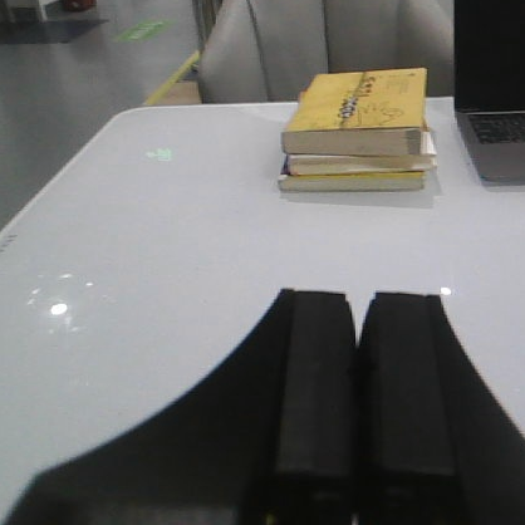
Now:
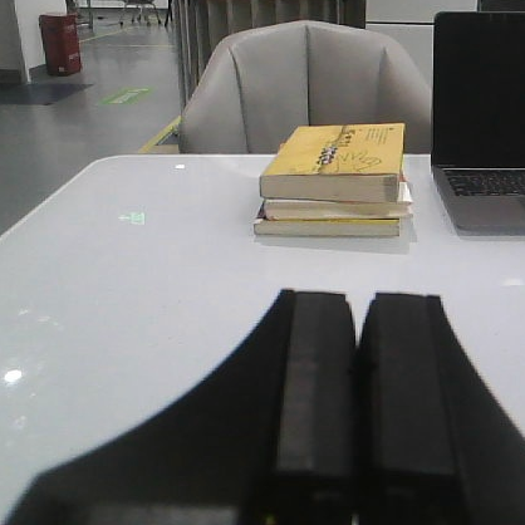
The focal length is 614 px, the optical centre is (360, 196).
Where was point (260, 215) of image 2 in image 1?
[284, 171]
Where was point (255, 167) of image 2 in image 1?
[277, 115]
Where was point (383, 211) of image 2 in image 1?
[407, 164]
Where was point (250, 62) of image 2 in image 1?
[265, 1]
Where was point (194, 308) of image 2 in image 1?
[225, 270]
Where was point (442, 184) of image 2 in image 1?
[466, 130]
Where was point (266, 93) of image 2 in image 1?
[284, 35]
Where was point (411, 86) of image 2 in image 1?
[431, 20]
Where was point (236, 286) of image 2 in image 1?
[265, 247]
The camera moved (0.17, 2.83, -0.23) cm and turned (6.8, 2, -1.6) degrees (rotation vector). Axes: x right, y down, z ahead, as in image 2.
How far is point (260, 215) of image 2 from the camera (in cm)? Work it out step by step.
Same point in image 1: (284, 171)
Lens distortion: small
Corrected for the turn = (284, 171) rotated by (-6.8, -2, 1.6) degrees = (262, 242)
Disparity in y = 242 − 215 = 27 px
Pixels from centre = 242 − 196 = 46 px
Depth = (focal length × move down − pixels from centre × move ahead) ÷ disparity = (614 × 2.83 − 46 × (-0.23)) ÷ 27 = (1737.62 − (-10.58)) ÷ 27 = 1748.2 ÷ 27 = 64.7 cm
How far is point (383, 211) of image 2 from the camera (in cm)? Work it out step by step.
Same point in image 1: (407, 164)
Lens distortion: small
Corrected for the turn = (407, 164) rotated by (-6.8, -2, 1.6) degrees = (385, 238)
Disparity in y = 238 − 211 = 27 px
Pixels from centre = 238 − 196 = 42 px
Depth = (focal length × move down − pixels from centre × move ahead) ÷ disparity = (614 × 2.83 − 42 × (-0.23)) ÷ 27 = (1737.62 − (-9.66)) ÷ 27 = 1747.28 ÷ 27 = 64.7 cm
